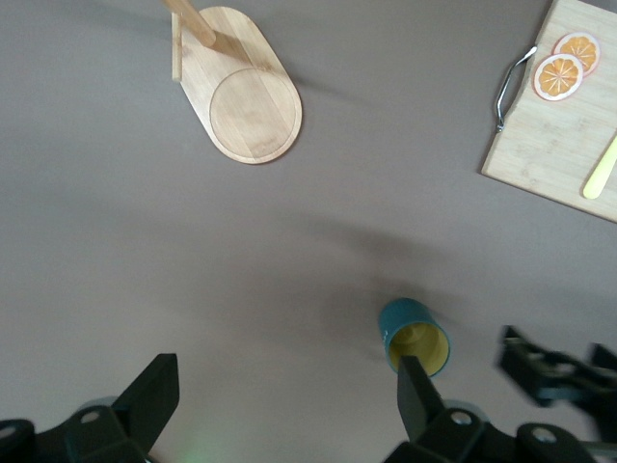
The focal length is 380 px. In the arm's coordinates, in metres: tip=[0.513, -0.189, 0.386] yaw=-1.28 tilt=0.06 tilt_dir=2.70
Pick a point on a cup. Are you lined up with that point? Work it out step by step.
Cup: pixel (397, 315)
Going straight down, the gripper lands at: (314, 243)
Error right in the image ≈ 0.114 m
Error up in the image ≈ -0.095 m
Image right, in the arm's axes = (cos(yaw), sin(yaw)) = (cos(-1.28), sin(-1.28)) = (0.287, -0.958)
Image up, in the arm's axes = (-sin(yaw), cos(yaw)) = (0.958, 0.287)
Move = error right · image right + error up · image up = 0.114 · (0.287, -0.958) + (-0.095) · (0.958, 0.287) = (-0.058, -0.136) m
Target = tip + move = (0.513, -0.189) + (-0.058, -0.136) = (0.455, -0.325) m
Length of the move = √((-0.058)² + (-0.136)²) = 0.148 m
Lined up (within 0.02 m)? 0.148 ≥ 0.02, so no
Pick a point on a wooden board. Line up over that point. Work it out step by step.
Wooden board: pixel (241, 92)
Going straight down, the gripper lands at: (314, 243)
Error right in the image ≈ -0.098 m
Error up in the image ≈ 0.214 m
Image right, in the arm's axes = (cos(yaw), sin(yaw)) = (cos(-1.28), sin(-1.28)) = (0.287, -0.958)
Image up, in the arm's axes = (-sin(yaw), cos(yaw)) = (0.958, 0.287)
Move = error right · image right + error up · image up = -0.098 · (0.287, -0.958) + 0.214 · (0.958, 0.287) = (0.177, 0.155) m
Target = tip + move = (0.513, -0.189) + (0.177, 0.155) = (0.690, -0.034) m
Length of the move = √(0.177² + 0.155²) = 0.235 m
Already lined up (within 0.02 m)? 0.235 ≥ 0.02, so no
